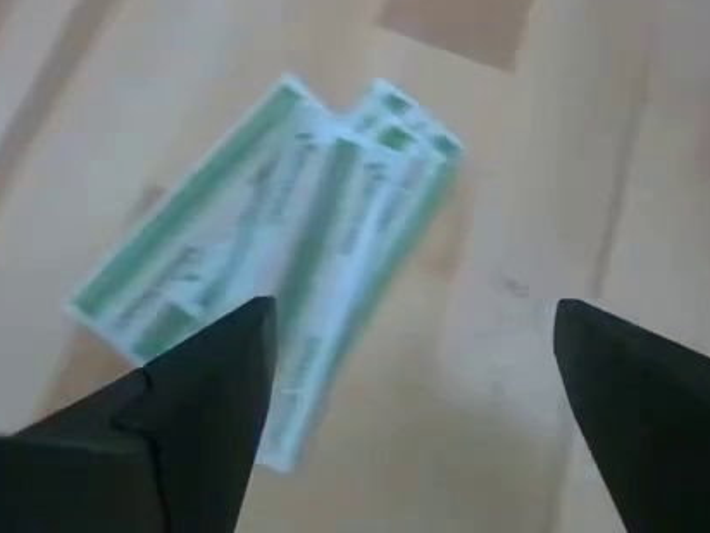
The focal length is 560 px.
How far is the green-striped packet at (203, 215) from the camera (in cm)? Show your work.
True size ≈ 2.7 cm
Endpoints: (176, 189), (242, 252)
Size in the image = sqrt((242 - 176)^2 + (252 - 189)^2) = 91 px
Distance = focal length * true size / size in the image = 560 * 2.7 / 91 = 16.6 cm
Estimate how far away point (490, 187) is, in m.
0.17
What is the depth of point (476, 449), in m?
0.15
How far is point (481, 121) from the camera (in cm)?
17.6
